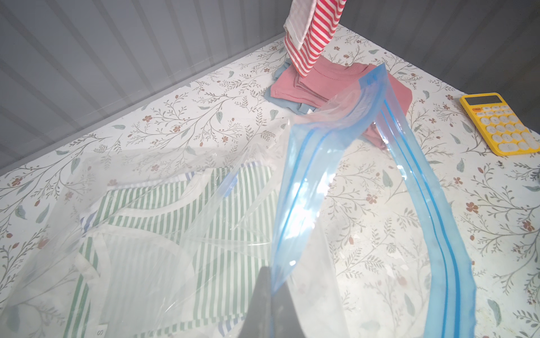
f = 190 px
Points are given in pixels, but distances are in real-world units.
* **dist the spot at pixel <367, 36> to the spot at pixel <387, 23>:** 6.2cm
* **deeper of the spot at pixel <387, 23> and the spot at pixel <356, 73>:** the spot at pixel <387, 23>
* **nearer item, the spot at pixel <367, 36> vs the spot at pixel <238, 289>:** the spot at pixel <238, 289>
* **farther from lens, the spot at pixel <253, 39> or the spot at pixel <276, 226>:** the spot at pixel <253, 39>
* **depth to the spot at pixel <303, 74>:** 39.8cm
